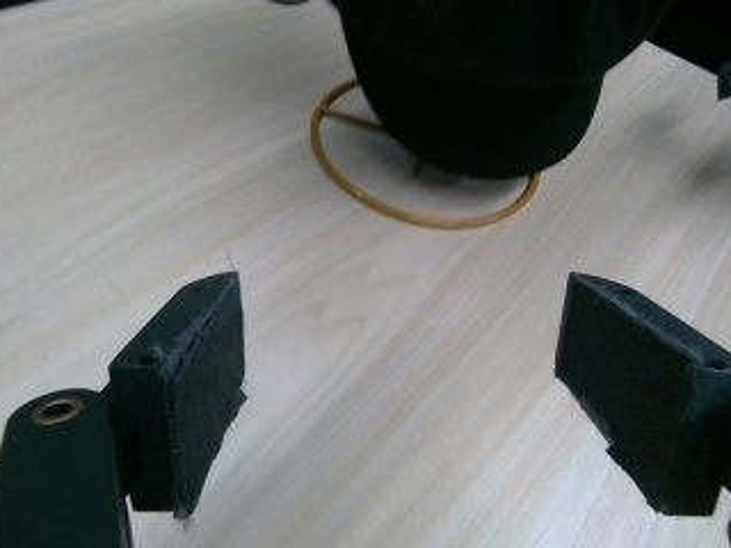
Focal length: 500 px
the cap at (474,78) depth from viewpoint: 0.21 metres
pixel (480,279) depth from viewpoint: 0.28 metres
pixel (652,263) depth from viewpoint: 0.31 metres
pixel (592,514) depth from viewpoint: 0.21 metres
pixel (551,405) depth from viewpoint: 0.24 metres
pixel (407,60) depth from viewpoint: 0.21 metres
